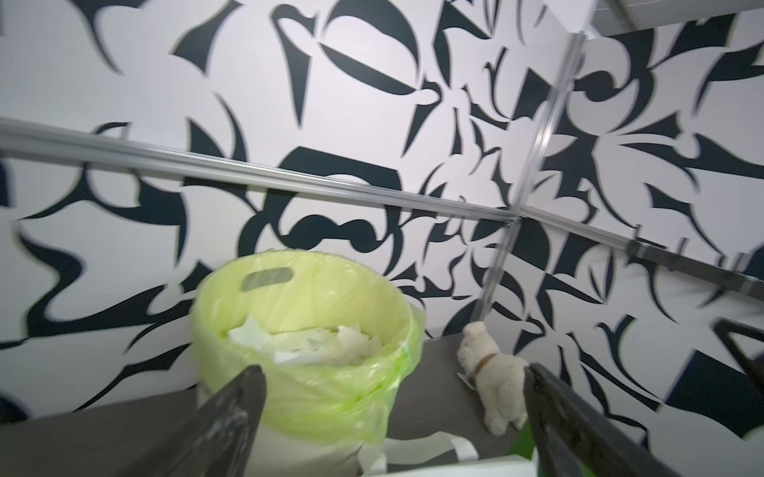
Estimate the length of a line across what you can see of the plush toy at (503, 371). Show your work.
Actual size ≈ 13.4 cm
Edge pixels: (474, 386), (525, 361)
Size in the image = √((525 − 474)² + (386 − 361)²) = 57 px
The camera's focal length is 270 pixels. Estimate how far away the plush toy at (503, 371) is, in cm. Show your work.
Distance = focal length × actual size / size in the image = 270 × 13.4 / 57 = 63.5 cm
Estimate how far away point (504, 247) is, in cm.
93.6
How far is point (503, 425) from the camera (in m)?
0.588
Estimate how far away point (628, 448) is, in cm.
6.1
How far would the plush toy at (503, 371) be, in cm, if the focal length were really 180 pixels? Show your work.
Distance = focal length × actual size / size in the image = 180 × 13.4 / 57 = 42.3 cm
